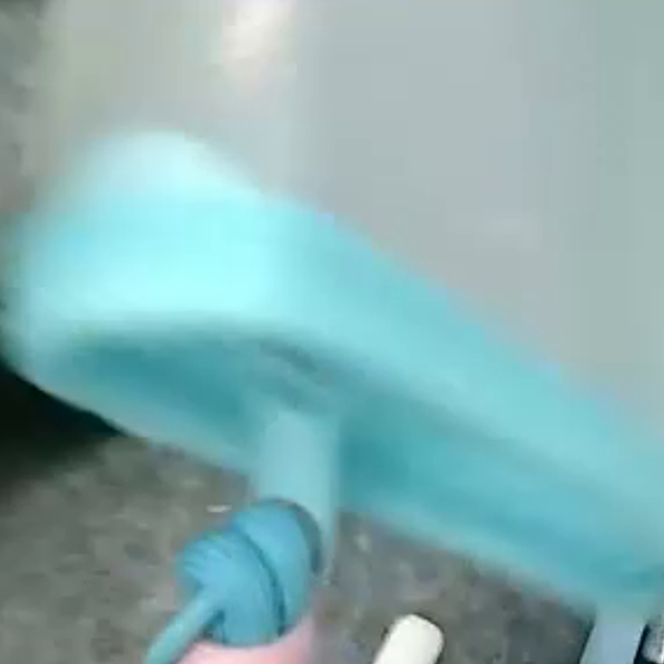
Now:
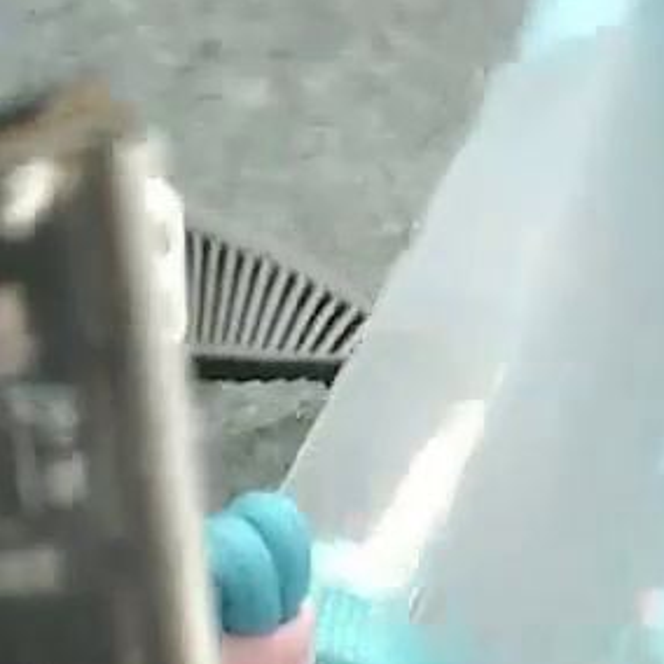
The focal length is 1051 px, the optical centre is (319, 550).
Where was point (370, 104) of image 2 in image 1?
out of view
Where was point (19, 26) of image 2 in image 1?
out of view
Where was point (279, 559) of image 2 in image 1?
moved
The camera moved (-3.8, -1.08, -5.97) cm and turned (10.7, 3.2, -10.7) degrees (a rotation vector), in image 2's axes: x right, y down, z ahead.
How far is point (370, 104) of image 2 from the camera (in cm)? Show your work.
Match in image 1: out of view, so can't triangulate
Depth ≈ 30.3 cm
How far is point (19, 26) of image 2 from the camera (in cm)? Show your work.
Match in image 1: out of view, so can't triangulate
Depth ≈ 28.5 cm
